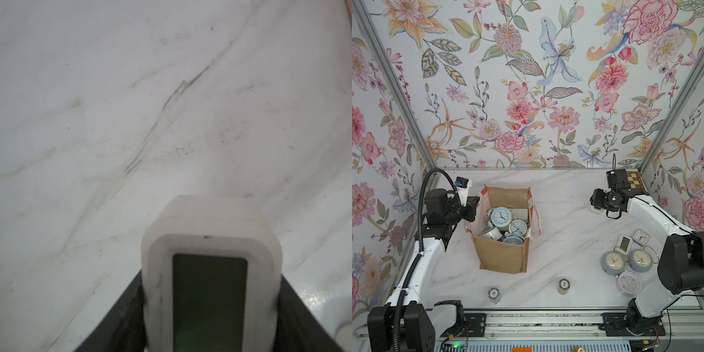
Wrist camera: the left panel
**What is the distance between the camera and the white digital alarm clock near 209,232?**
6.8 centimeters

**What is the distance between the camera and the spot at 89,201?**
19.9 centimeters

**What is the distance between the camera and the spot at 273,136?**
14.4 centimeters

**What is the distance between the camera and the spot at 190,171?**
16.7 centimeters

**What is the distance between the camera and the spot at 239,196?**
15.5 centimeters

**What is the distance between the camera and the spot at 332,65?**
12.8 centimeters

